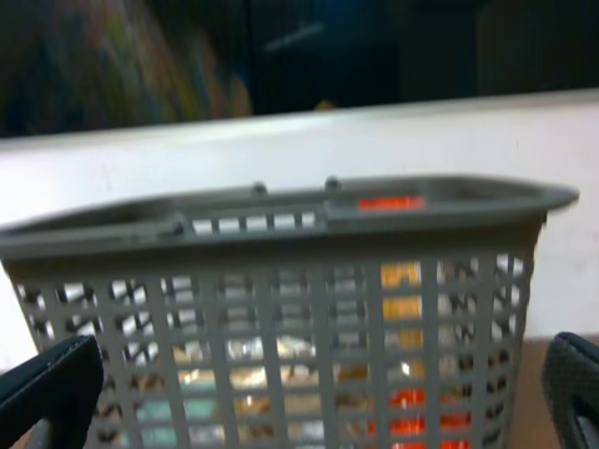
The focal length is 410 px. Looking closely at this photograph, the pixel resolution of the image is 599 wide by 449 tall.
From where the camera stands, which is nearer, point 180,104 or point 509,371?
point 509,371

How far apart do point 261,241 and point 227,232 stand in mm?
21

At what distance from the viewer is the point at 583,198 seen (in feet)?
1.897

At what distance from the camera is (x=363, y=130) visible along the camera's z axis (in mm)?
590

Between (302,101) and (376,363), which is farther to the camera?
(302,101)

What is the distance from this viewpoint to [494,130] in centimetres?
57.3

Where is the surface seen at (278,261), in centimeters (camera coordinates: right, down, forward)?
(-1.2, 2.3, 25.4)

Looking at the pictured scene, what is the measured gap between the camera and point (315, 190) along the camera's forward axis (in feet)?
1.701

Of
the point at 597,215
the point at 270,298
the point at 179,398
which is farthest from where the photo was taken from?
the point at 597,215

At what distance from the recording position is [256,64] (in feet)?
2.103

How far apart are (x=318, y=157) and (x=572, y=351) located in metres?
0.538

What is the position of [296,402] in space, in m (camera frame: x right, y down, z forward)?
(-0.002, 0.129, 0.294)

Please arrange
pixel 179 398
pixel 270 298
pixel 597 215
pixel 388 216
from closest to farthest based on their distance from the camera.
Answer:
pixel 388 216 < pixel 270 298 < pixel 179 398 < pixel 597 215

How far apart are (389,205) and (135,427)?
1.136 ft

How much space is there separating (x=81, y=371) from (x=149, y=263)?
0.578ft

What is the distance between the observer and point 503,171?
58.2 centimetres

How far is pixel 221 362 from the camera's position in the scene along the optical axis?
0.925 ft

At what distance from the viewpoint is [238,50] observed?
640mm

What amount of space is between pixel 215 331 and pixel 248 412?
0.070 m

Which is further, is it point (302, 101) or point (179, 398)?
point (302, 101)

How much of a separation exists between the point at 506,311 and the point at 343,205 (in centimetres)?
27.7

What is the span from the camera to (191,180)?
62.7 centimetres

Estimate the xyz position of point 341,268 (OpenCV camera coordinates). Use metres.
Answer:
(0.027, 0.028, 0.254)
